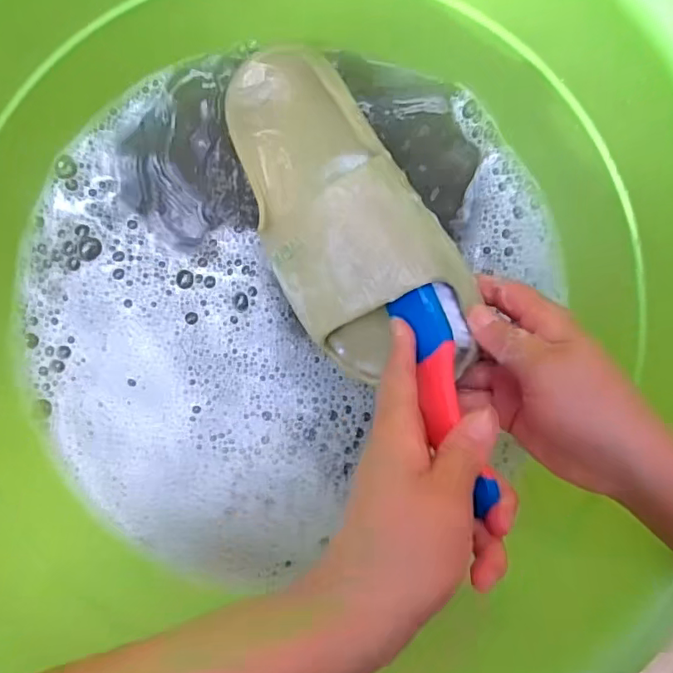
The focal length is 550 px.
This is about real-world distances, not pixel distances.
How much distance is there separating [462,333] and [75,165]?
0.256 m

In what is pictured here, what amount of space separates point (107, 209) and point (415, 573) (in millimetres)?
282

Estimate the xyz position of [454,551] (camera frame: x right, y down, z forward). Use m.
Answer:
(0.045, 0.083, 0.213)

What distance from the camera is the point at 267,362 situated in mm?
365

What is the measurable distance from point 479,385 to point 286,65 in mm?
227

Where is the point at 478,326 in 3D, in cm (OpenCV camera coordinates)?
(7.5, -0.5, 29.1)

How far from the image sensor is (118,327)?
35.1 centimetres

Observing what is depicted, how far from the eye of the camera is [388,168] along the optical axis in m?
0.298

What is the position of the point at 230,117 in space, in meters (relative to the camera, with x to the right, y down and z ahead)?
(-0.067, -0.139, 0.349)

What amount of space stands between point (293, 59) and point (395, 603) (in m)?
0.304

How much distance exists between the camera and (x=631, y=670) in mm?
275

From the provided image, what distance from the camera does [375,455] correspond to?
0.232 meters

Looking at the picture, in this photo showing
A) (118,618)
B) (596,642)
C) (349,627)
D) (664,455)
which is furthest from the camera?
(118,618)

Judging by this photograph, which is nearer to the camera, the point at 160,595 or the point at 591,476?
the point at 591,476

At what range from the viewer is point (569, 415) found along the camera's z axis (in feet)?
0.810

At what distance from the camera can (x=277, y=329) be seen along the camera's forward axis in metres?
0.364

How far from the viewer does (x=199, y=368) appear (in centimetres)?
36.0

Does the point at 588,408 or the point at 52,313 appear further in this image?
the point at 52,313

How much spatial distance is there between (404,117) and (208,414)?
9.32 inches

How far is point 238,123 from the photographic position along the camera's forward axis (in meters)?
0.348

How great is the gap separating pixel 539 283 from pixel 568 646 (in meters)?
0.224

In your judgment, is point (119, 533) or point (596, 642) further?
point (119, 533)

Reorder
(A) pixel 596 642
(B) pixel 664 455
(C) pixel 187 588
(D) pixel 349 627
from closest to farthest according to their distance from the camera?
(D) pixel 349 627 → (B) pixel 664 455 → (A) pixel 596 642 → (C) pixel 187 588
